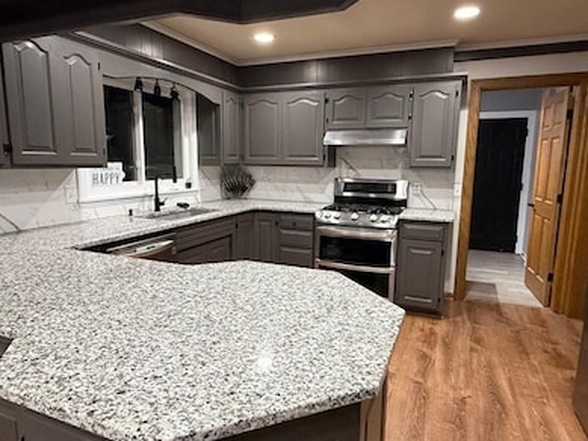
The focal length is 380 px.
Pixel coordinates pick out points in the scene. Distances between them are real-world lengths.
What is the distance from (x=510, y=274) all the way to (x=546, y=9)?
3.19 m

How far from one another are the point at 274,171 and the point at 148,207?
1565 mm

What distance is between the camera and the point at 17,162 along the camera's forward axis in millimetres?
2044

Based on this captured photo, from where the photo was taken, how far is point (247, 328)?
1.02 m

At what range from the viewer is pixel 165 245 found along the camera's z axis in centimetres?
265

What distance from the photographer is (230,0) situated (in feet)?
3.91

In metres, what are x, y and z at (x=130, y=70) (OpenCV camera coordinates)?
(-1.17, -1.07, 2.75)

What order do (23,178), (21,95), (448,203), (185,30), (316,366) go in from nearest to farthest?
(316,366)
(21,95)
(23,178)
(185,30)
(448,203)

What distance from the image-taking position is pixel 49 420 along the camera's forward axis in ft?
2.61

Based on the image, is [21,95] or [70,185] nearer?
[21,95]

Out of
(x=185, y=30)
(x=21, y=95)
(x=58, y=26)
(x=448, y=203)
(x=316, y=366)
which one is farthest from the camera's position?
(x=448, y=203)

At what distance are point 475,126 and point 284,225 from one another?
6.71 feet

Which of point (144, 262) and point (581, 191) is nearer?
point (144, 262)

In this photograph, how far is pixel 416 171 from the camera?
3.87 metres

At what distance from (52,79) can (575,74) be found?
3.97 m

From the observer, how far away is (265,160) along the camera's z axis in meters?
4.11

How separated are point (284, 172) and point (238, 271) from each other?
2962mm

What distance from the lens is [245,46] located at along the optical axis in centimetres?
356

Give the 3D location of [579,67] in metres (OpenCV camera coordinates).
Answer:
(2.46, -1.32, 3.28)

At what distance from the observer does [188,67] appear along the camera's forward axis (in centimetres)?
333

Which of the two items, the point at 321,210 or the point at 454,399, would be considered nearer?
the point at 454,399

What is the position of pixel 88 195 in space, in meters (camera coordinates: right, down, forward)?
(-1.50, -0.18, 2.82)

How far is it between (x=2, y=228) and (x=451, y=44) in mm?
3652
